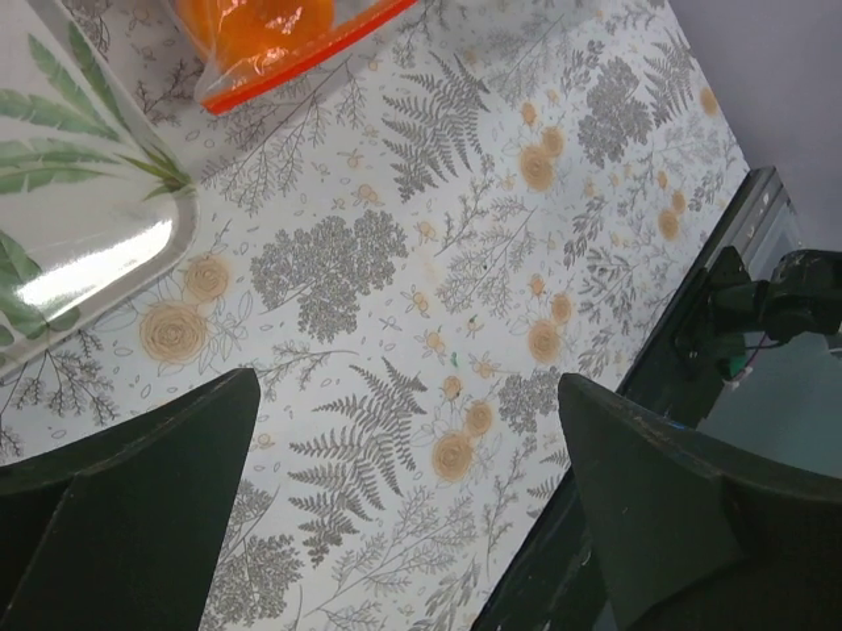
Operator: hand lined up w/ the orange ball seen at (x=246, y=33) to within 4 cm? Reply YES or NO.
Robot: NO
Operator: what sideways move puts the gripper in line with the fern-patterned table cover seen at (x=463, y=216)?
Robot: 4.7 cm right
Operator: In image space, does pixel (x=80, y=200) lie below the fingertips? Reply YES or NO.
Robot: NO
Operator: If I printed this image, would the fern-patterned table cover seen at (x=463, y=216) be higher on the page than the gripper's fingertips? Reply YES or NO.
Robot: YES
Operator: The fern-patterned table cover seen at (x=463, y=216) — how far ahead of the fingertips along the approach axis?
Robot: 28.2 cm
